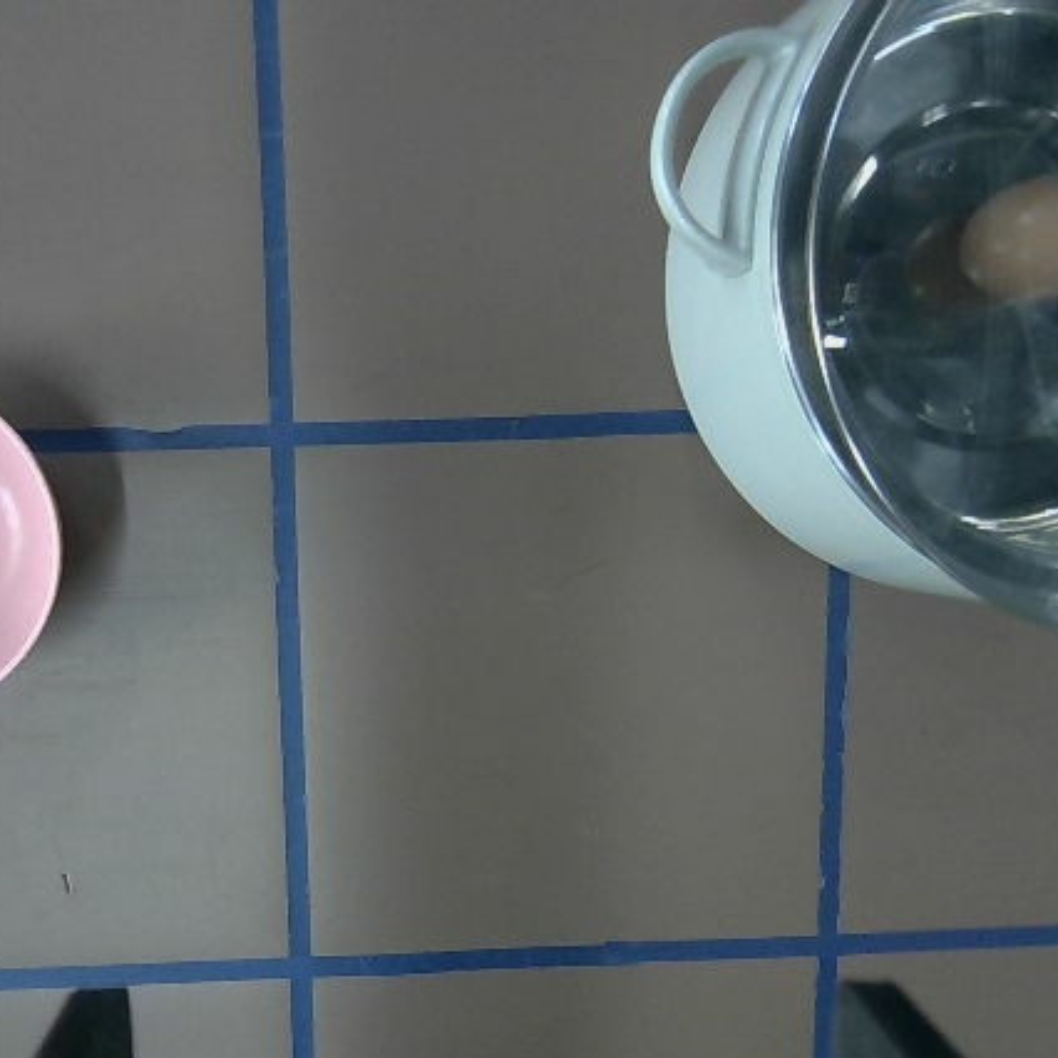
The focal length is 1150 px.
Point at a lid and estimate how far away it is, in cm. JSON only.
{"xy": [979, 155], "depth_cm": 43.6}
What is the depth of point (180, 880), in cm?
50.9
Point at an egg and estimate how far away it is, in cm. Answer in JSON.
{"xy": [1051, 234], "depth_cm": 40.9}
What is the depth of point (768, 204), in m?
0.350
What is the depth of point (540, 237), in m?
0.476
